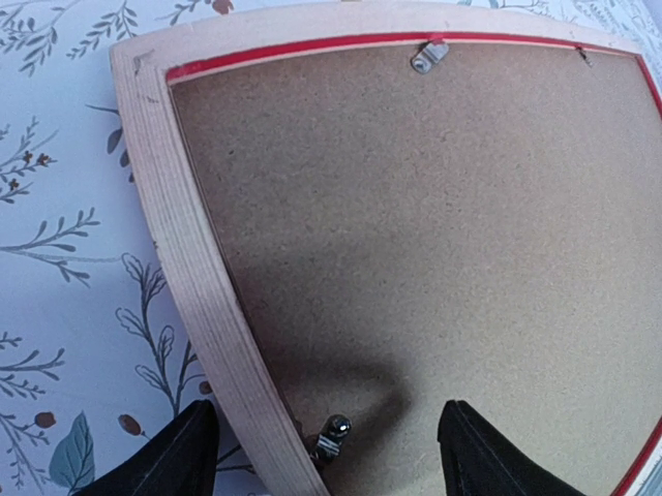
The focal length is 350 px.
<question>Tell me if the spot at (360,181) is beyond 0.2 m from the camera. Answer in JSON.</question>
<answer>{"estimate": false}</answer>
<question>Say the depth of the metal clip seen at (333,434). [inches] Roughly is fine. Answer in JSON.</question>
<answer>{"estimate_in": 4}</answer>
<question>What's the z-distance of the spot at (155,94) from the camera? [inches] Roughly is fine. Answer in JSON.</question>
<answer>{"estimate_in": 3}</answer>
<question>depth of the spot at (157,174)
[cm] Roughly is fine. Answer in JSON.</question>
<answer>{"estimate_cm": 8}</answer>
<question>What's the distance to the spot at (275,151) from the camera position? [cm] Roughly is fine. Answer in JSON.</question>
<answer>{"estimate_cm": 11}</answer>
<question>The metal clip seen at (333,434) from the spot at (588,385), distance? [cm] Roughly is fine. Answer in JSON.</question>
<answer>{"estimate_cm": 15}</answer>
